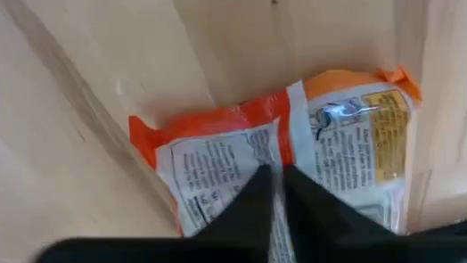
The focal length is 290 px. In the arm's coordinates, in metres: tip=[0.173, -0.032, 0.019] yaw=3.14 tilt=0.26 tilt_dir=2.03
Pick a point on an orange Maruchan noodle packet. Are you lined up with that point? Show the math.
Orange Maruchan noodle packet: at (327, 143)
Spot straight below the gripper: (266, 127)
Gap right in the picture ≈ 0.019 m
Gap up in the picture ≈ 0.011 m (measured parallel to the ground, though from here the point appears below the landing spot)
Picture right, in the arm's axes = (cos(yaw), sin(yaw)) = (cos(3.14), sin(3.14)) = (-1.000, 0.002)
Picture up, in the arm's axes = (-sin(yaw), cos(yaw)) = (-0.002, -1.000)
Move = gap right × picture right + gap up × picture up = 0.019 × (-1.000, 0.002) + 0.011 × (-0.002, -1.000) = (-0.019, -0.011) m
New position = tip + move = (0.173, -0.032) + (-0.019, -0.011) = (0.154, -0.043) m
Distance to move = √((-0.019)² + (-0.011)²) = 0.022 m
Lined up (within 0.02 m)? 0.022 ≥ 0.02, so no
